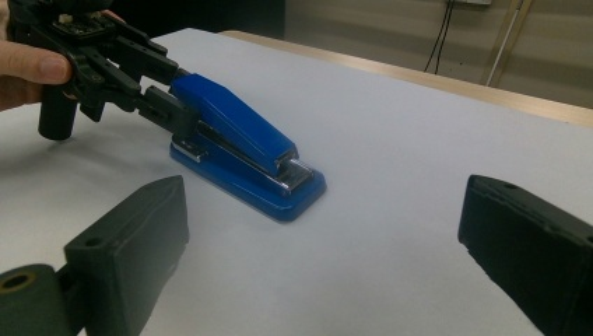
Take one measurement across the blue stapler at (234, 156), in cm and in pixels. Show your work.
Actual size ~ 5.8 cm
Endpoints: (217, 185), (260, 116)
Apparent size = sqrt((260 - 217)**2 + (185 - 116)**2) = 81 px
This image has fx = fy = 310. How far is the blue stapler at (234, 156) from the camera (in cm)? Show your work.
Depth = focal length * actual size / apparent size = 310 * 5.8 / 81 = 22.2 cm
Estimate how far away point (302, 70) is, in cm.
40.1
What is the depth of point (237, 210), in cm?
20.5
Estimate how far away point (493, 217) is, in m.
0.075
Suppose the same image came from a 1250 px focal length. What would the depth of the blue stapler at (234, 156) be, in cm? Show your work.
Depth = focal length * actual size / apparent size = 1250 * 5.8 / 81 = 89.5 cm
